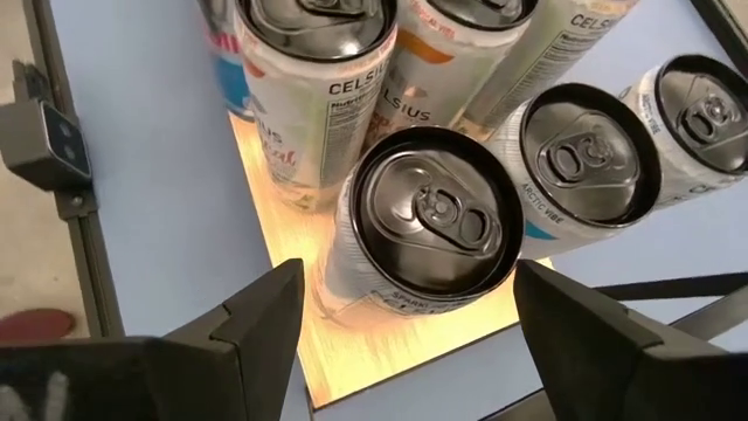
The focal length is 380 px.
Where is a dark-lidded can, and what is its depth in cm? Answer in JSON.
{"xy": [686, 98], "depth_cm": 14.8}
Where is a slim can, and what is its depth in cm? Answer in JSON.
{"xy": [573, 146], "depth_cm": 12.5}
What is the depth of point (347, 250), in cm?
10.6
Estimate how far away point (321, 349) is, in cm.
23.5
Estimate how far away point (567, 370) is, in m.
0.080
